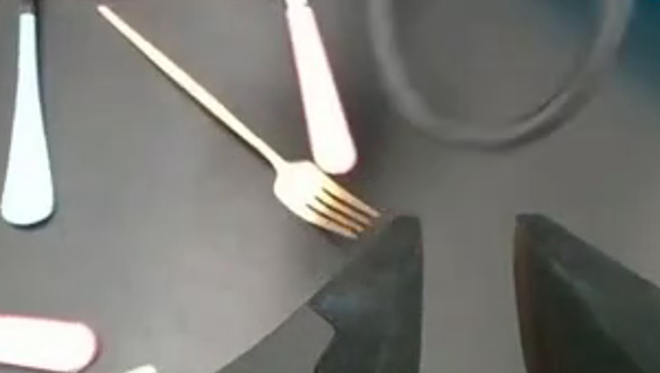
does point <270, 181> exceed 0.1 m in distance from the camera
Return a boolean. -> True
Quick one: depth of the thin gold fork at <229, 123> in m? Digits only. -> 0.349
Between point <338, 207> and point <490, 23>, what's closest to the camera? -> point <338, 207>
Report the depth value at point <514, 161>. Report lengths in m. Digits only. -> 0.353
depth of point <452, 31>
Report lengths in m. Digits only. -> 0.384
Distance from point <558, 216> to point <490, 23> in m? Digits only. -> 0.118
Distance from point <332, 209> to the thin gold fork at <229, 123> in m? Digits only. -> 0.066
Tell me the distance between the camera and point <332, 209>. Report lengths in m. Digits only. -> 0.335
